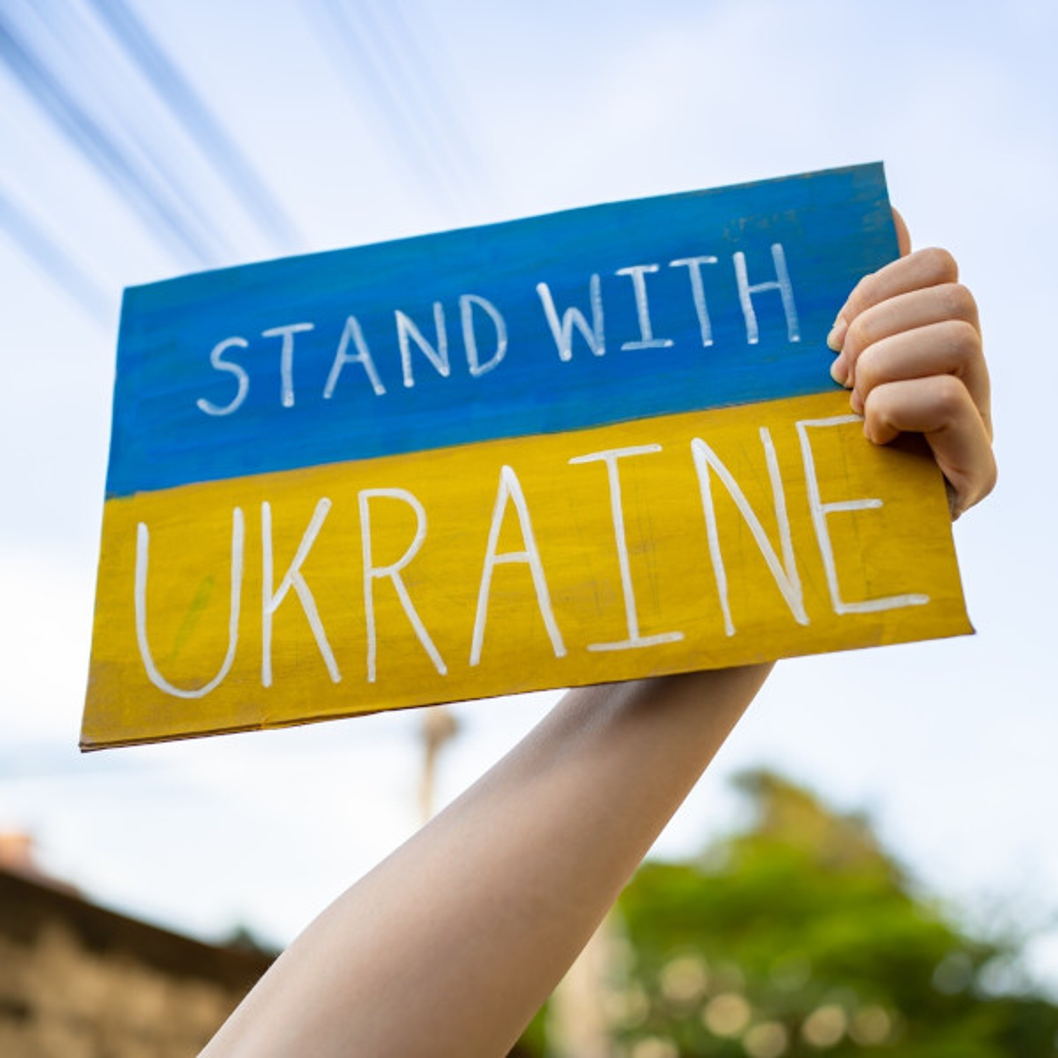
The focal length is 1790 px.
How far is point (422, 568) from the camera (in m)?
0.723
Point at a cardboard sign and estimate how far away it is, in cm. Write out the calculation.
Location: (505, 469)
Opposite edges: (103, 540), (921, 455)
Span in pixels = sqrt((921 - 103)^2 + (540 - 455)^2) = 822 px
True span: about 34.0 cm
Depth = focal length * true span / span in pixels = 1790 * 34.0 / 822 = 74.0 cm
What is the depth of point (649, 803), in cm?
60.0
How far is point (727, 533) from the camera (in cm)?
70.2
